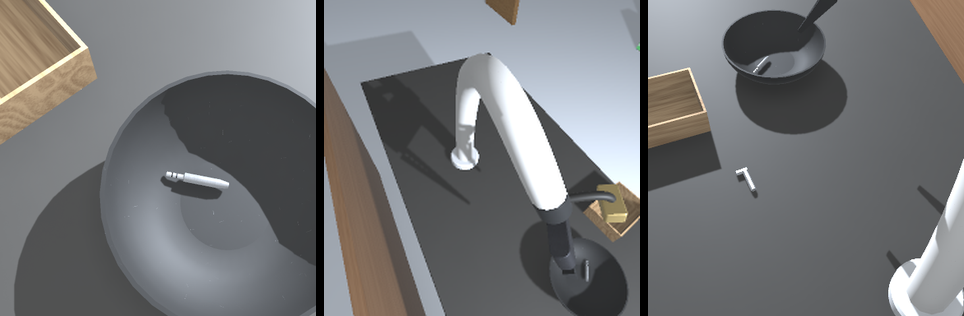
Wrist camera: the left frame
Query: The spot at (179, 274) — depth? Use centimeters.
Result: It's about 27.0 centimeters away.
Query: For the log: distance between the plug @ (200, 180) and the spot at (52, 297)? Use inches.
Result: I'd say 5.2 inches.
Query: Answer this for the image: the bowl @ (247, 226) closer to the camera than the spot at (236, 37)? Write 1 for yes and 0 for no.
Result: 1
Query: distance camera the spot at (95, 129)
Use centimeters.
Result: The spot at (95, 129) sits about 31.9 centimeters away.
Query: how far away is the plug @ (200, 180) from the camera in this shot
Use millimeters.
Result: The camera is 292 millimeters from the plug @ (200, 180).
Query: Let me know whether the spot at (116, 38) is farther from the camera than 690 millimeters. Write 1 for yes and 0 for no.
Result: 0
